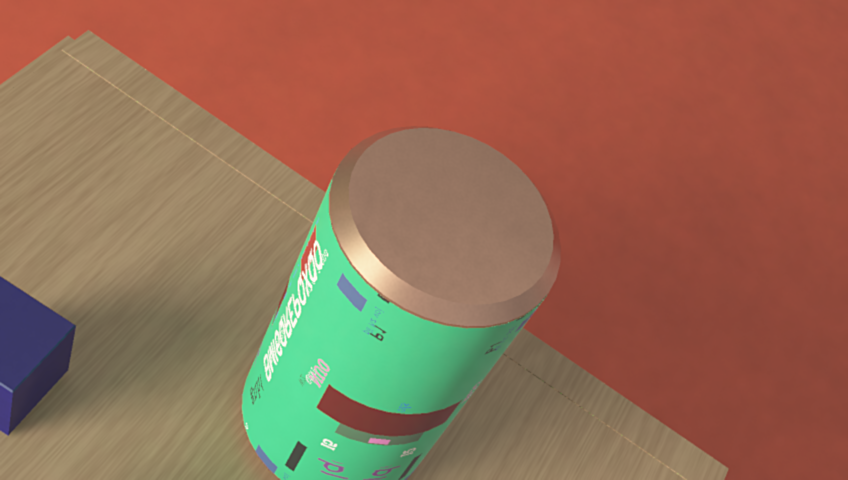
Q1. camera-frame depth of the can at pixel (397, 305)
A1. 28.7cm.

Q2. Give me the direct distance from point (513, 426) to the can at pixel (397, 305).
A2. 14.8cm.

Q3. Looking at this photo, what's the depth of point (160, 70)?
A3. 80.5cm.

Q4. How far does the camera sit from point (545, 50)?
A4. 95.6cm.

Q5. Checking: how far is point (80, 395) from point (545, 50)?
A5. 65.6cm.

